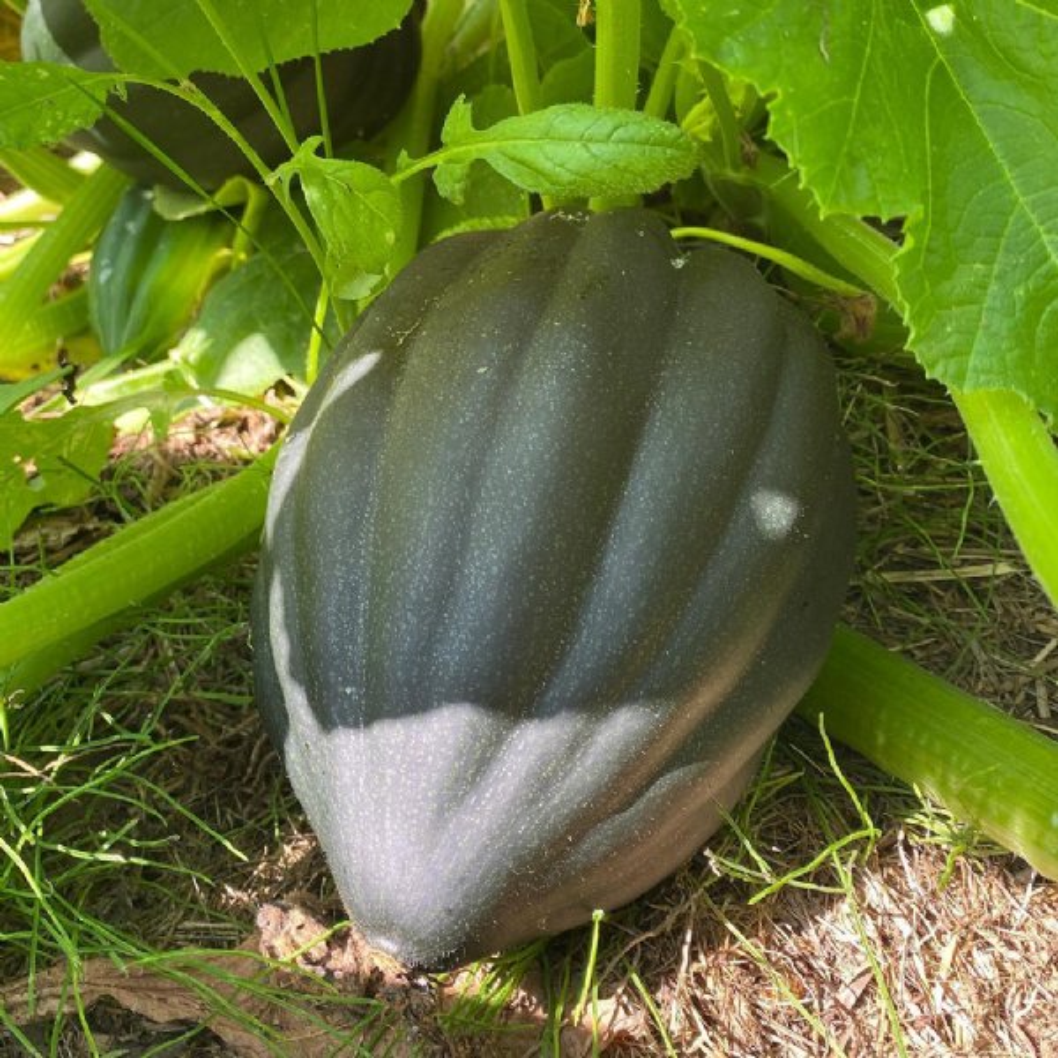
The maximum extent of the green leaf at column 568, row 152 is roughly 2 inches.
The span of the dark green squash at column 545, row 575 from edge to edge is 5 inches.
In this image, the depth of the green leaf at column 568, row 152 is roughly 21 inches.
